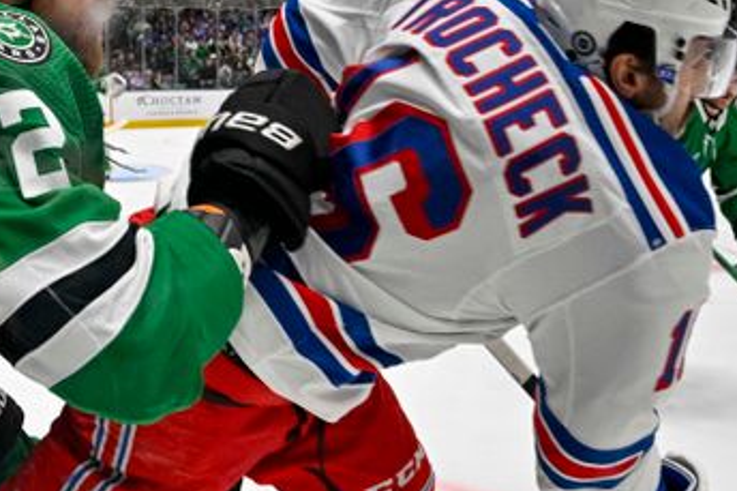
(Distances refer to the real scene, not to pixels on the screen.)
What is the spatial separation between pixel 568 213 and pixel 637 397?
0.25 m

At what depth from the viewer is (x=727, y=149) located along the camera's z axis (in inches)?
167

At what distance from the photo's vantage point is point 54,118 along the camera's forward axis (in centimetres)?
97

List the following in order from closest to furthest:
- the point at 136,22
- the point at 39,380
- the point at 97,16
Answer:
the point at 39,380, the point at 97,16, the point at 136,22

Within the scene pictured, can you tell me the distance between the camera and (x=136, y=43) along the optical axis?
43.5 ft

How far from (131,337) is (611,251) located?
0.70m

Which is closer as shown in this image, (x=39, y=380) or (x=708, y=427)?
(x=39, y=380)

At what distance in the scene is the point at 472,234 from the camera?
146cm

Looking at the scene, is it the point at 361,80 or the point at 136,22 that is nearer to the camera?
the point at 361,80

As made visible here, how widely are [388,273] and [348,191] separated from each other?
11cm

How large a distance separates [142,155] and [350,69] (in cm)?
976

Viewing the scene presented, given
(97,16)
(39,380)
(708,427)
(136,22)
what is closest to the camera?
(39,380)

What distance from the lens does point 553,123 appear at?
57.3 inches

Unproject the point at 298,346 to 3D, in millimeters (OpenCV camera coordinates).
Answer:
(-88, 127, 1563)

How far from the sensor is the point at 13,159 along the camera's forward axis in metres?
0.93

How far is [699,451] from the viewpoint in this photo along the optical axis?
352 cm

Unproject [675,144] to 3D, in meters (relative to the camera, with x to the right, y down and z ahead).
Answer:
(0.37, -0.12, 1.56)

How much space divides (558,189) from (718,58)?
0.38 metres

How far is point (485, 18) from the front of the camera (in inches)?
61.9

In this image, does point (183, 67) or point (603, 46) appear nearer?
point (603, 46)

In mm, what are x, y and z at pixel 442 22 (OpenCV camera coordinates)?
(89, -273, 1574)

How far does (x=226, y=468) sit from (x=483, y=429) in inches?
81.5

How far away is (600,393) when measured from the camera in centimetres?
153
